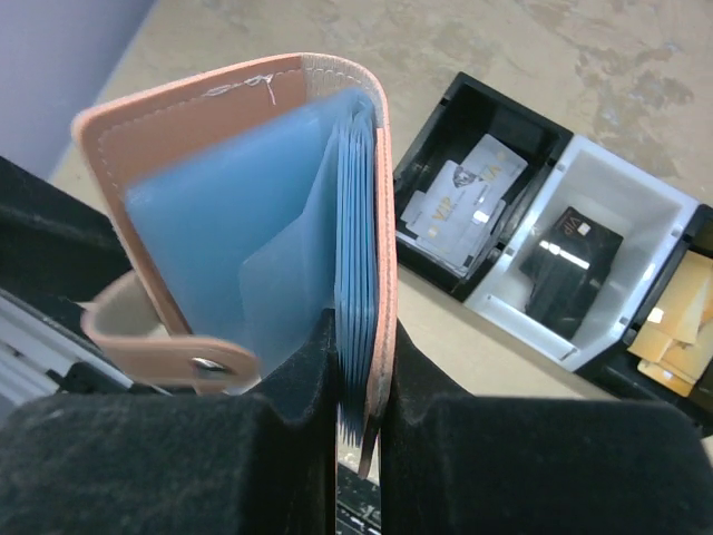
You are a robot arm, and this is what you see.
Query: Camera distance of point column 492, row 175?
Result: about 456 millimetres
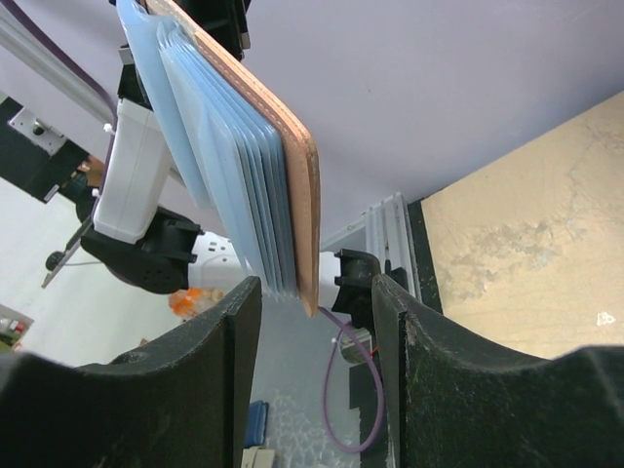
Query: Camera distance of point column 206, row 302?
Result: about 875 millimetres
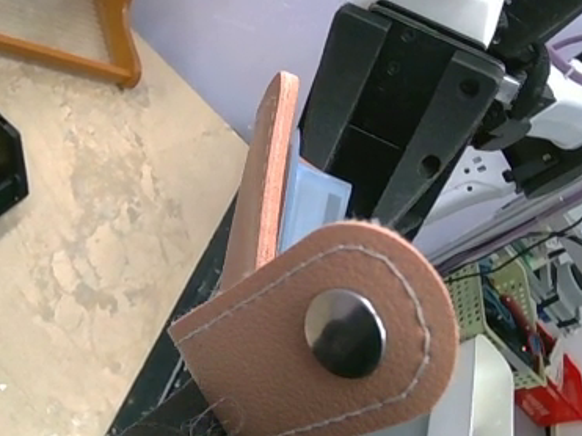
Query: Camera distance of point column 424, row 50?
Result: about 242 millimetres
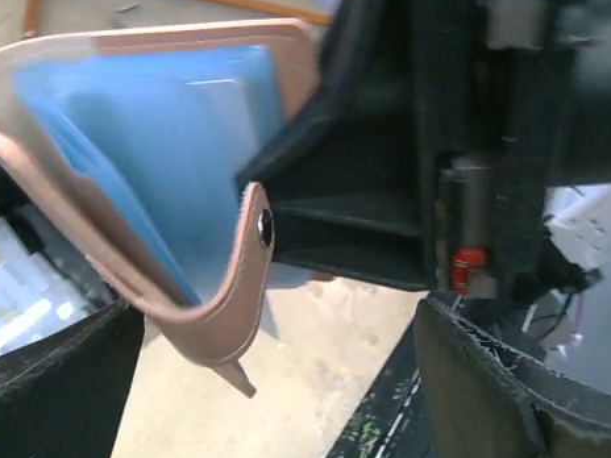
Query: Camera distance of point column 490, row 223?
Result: about 122 millimetres
